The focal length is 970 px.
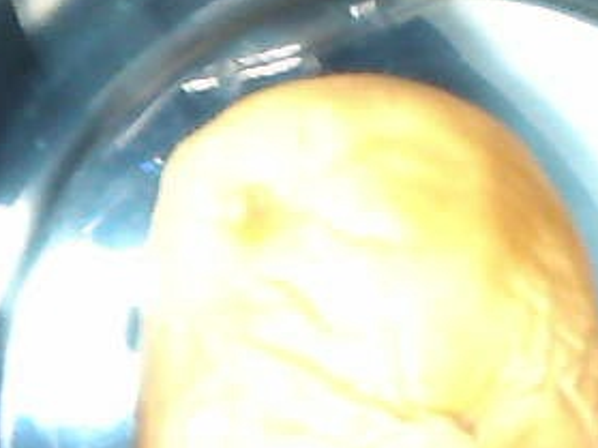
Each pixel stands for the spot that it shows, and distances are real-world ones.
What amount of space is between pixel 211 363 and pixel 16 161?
78mm

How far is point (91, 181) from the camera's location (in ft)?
0.52

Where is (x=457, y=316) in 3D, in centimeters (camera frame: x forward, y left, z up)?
(8.8, -1.4, -0.8)

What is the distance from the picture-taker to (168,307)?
0.10m

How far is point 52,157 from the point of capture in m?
0.16

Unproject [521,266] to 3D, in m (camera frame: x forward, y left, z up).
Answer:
(0.092, -0.021, -0.004)

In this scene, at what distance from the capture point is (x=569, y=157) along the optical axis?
0.517 ft

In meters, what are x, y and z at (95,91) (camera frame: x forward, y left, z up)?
(0.158, 0.033, 0.022)

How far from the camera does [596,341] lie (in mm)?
95

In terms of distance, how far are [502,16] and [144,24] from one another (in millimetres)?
59

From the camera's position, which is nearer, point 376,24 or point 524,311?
point 524,311

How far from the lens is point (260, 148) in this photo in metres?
0.10

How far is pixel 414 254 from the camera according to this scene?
0.293 ft

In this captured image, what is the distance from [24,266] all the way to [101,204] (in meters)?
0.01

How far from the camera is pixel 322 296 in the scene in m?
0.09

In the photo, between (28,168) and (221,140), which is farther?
(28,168)

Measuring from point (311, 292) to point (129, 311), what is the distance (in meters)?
0.07

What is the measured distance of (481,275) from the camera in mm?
89

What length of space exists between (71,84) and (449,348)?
9.1 cm

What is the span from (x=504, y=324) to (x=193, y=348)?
29 mm
